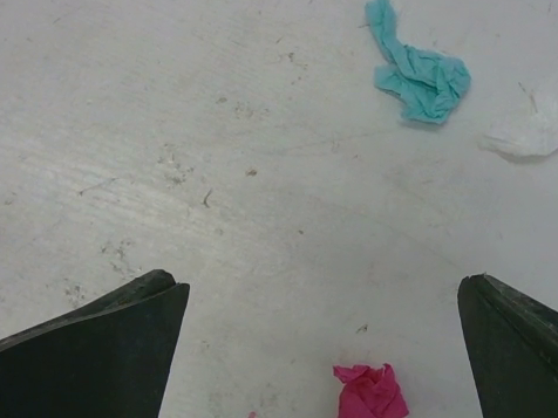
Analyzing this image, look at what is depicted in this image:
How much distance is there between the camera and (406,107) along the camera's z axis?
299mm

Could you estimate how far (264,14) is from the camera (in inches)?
12.06

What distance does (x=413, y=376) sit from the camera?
0.273 metres

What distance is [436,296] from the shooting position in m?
0.282

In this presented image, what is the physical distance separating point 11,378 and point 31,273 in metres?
0.217

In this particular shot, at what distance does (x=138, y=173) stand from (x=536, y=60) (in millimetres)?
253

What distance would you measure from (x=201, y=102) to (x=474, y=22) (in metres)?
0.178

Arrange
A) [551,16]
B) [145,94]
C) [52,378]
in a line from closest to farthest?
1. [52,378]
2. [145,94]
3. [551,16]

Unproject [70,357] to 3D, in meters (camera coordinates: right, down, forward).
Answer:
(-0.035, 0.025, 0.088)

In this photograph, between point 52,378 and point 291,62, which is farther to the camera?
point 291,62

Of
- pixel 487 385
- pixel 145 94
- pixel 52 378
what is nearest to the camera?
pixel 52 378

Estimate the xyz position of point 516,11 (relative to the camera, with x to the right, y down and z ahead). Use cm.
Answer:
(15.4, -12.8, 31.7)

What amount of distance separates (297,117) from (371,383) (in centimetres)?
15.3

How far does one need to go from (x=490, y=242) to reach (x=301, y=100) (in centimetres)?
13.9

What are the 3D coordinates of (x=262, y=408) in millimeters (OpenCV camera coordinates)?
(-8, 105, 266)

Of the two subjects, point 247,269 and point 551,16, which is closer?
point 247,269

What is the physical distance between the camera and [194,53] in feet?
0.983

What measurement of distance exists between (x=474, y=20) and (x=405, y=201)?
129 millimetres

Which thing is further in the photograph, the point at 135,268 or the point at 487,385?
the point at 135,268

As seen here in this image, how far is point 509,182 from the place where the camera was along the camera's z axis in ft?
0.972

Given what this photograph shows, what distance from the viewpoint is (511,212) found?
293 millimetres

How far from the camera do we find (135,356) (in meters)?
0.116

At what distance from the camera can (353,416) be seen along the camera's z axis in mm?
252
